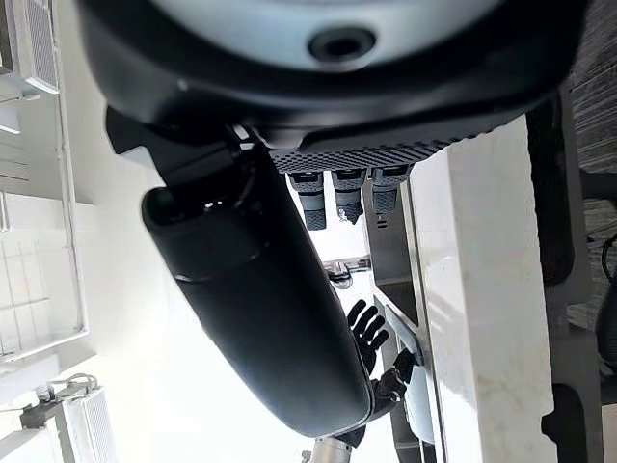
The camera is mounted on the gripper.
closer to camera (the surface at <435, 198> vs the surface at <599, 423>) = surface at <435, 198>
measured depth of the surface at <445, 239> (metres) = 0.23
more distant of the surface at <199, 279> / the surface at <307, 424> = surface at <307, 424>
3D dist the surface at <307, 424> to the surface at <435, 198> (metres) = 0.21
